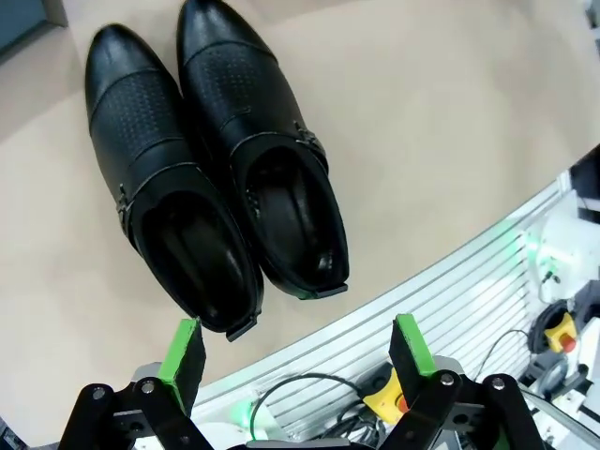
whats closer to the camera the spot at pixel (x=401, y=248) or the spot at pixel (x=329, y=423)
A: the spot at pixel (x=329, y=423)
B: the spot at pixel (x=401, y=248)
B
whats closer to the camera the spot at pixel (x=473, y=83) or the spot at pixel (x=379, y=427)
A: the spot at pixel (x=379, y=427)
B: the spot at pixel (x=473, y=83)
B
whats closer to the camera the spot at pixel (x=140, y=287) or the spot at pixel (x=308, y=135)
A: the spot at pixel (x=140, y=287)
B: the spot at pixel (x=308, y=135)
B
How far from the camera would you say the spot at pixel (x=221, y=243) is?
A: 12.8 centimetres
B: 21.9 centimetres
B
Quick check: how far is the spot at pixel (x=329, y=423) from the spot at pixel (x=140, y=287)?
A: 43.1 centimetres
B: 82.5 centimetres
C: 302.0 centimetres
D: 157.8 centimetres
A
